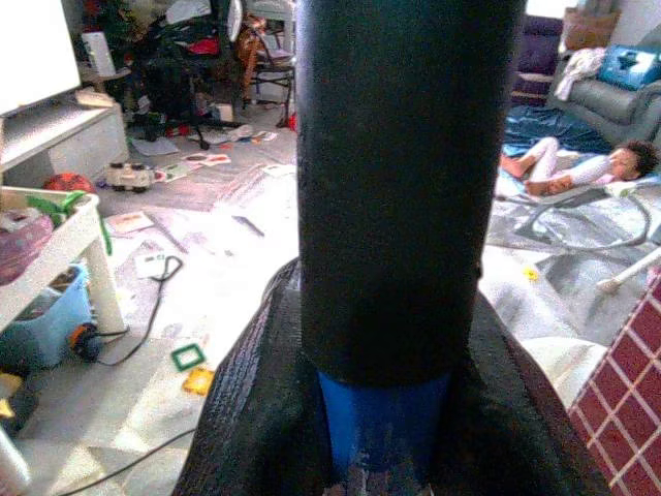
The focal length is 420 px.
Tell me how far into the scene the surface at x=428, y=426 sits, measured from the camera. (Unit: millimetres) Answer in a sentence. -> Looking through the camera, the surface at x=428, y=426 is about 62 millimeters away.
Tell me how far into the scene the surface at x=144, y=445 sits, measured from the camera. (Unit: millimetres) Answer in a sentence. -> Looking through the camera, the surface at x=144, y=445 is about 884 millimeters away.
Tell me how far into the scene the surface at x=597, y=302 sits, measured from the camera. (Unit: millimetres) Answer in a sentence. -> Looking through the camera, the surface at x=597, y=302 is about 1389 millimeters away.
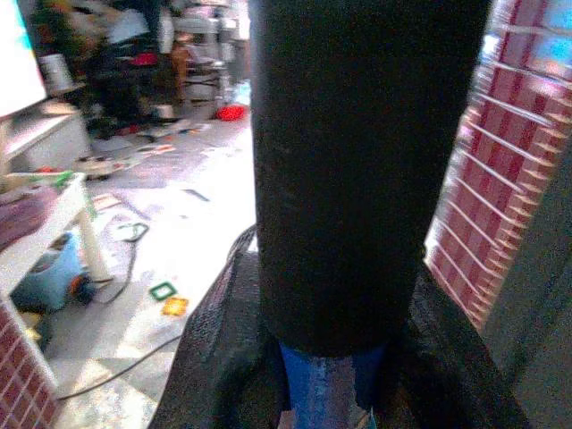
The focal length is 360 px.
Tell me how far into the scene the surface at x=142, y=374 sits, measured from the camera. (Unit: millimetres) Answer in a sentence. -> Looking through the camera, the surface at x=142, y=374 is about 968 millimeters away.
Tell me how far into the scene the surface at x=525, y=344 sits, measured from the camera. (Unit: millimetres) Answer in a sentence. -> Looking through the camera, the surface at x=525, y=344 is about 609 millimeters away.
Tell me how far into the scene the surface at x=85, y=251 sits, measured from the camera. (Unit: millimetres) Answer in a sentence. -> Looking through the camera, the surface at x=85, y=251 is about 1157 millimeters away.
